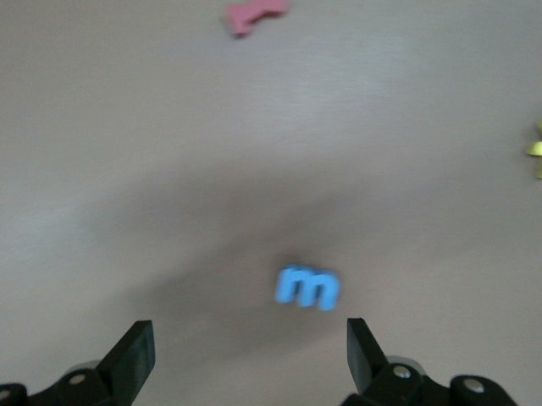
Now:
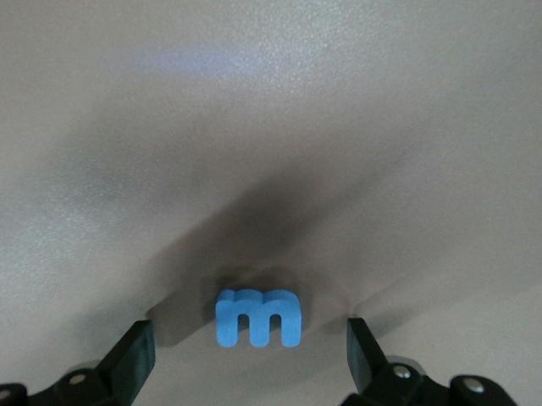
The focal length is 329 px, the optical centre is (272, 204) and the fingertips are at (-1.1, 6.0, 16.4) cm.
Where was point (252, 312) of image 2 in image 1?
[305, 280]
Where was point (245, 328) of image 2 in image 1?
[295, 292]
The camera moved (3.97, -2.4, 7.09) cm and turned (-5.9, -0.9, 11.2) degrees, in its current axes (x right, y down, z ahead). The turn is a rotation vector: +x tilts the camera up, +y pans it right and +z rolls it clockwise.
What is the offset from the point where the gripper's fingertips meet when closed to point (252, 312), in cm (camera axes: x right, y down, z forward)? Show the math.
Same point in image 1: (305, 280)
Lens distortion: small
With the camera's turn undone = (305, 280) rotated by (5.9, 0.9, -11.2) degrees = (320, 237)
Parallax in y = 237 - 312 = -75 px
Pixels from centre = 237 - 204 = 33 px
Depth = (focal length · move down - pixels from centre · move ahead) / parallax = (329 · (-2.4) - 33 · 7.09) / (-75) = (-789.6 - 233.97) / (-75) = -1023.57 / (-75) = 13.6 cm
Right of the camera = (x - centre x) · depth / focal length = (252 - 272) · 13.6 / 329 = -0.8 cm
Down from the camera = (y - centre y) · depth / focal length = (312 - 204) · 13.6 / 329 = 4.5 cm
From the fingertips = (right, down, depth) - fingertips = (-0.8, 4.5, 13.6) - (-1.1, 6.0, 16.4) = (0.3, -1.5, -2.8) cm
Between the fingers? maybe
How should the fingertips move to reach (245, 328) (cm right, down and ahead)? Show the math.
Same point in image 1: (295, 292)
Lens distortion: small
With the camera's turn undone = (295, 292) rotated by (5.9, 0.9, -11.2) degrees = (313, 250)
Parallax in y = 250 - 328 = -78 px
Pixels from centre = 250 - 204 = 46 px
Depth = (focal length · move down - pixels from centre · move ahead) / parallax = (329 · (-2.4) - 46 · 7.09) / (-78) = (-789.6 - 326.14) / (-78) = -1115.74 / (-78) = 14.3 cm
Right of the camera = (x - centre x) · depth / focal length = (245 - 272) · 14.3 / 329 = -1.2 cm
Down from the camera = (y - centre y) · depth / focal length = (328 - 204) · 14.3 / 329 = 5.4 cm
From the fingertips = (right, down, depth) - fingertips = (-1.2, 5.4, 14.3) - (-1.1, 6.0, 16.4) = (-0.1, -0.6, -2.1) cm
Between the fingers? yes
